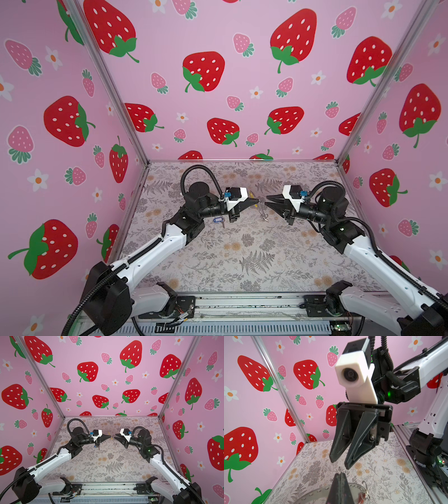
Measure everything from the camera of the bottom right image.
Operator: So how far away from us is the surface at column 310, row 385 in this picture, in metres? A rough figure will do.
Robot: The surface at column 310, row 385 sits about 0.68 m away.
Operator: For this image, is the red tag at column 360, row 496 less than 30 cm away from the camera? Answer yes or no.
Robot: yes
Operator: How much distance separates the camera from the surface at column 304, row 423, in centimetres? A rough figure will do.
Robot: It's about 84 cm away.
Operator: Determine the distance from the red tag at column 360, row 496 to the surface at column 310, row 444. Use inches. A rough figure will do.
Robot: Just about 28 in.
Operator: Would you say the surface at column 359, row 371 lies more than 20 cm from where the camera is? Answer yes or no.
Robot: no
